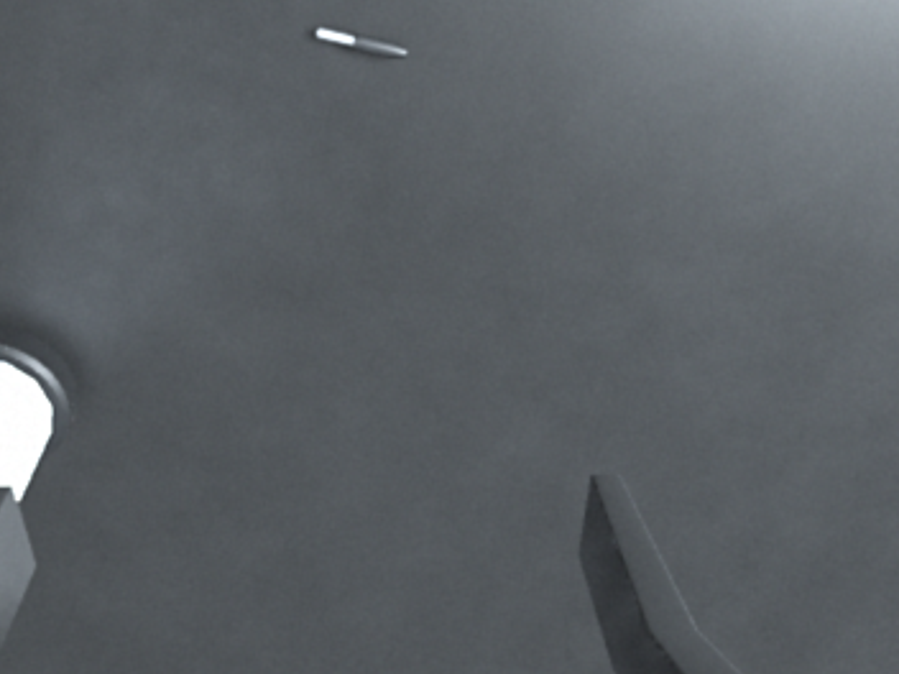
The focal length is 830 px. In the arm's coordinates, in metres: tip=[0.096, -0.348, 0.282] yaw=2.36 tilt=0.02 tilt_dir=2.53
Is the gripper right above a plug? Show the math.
Plug: at (366, 44)
Where the gripper would land: (325, 62)
Gap right in the image ≈ 0.020 m
Gap up in the image ≈ 0.010 m
Image right, in the arm's axes = (cos(yaw), sin(yaw)) = (cos(2.36), sin(2.36)) = (-0.710, 0.704)
Image up, in the arm's axes = (-sin(yaw), cos(yaw)) = (-0.704, -0.710)
Move = gap right · image right + gap up · image up = 0.020 · (-0.710, 0.704) + 0.010 · (-0.704, -0.710) = (-0.021, 0.007) m
Goal = tip + move = (0.096, -0.348) + (-0.021, 0.007) = (0.075, -0.341) m
Length of the move = √((-0.021)² + 0.007²) = 0.022 m
Lined up (within 0.02 m)? 0.022 ≥ 0.02, so no
